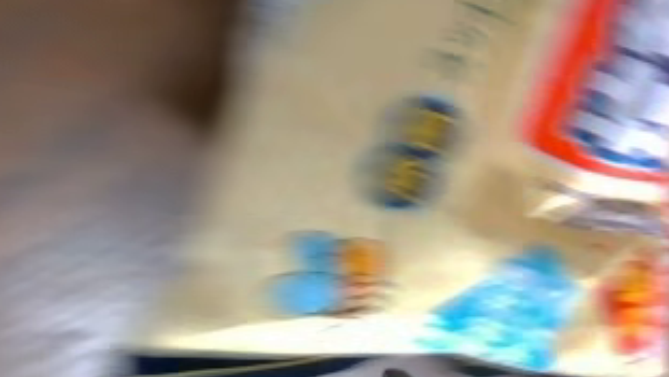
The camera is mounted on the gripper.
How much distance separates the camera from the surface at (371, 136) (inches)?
Around 4.7 in.
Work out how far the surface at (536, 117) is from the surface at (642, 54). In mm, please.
17 mm or so.
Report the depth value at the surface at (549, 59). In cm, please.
The depth is 11.5 cm.
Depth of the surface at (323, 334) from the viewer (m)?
0.122 m or so.
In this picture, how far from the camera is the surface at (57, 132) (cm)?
Roughly 15.2 cm from the viewpoint.
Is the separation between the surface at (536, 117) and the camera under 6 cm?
No.
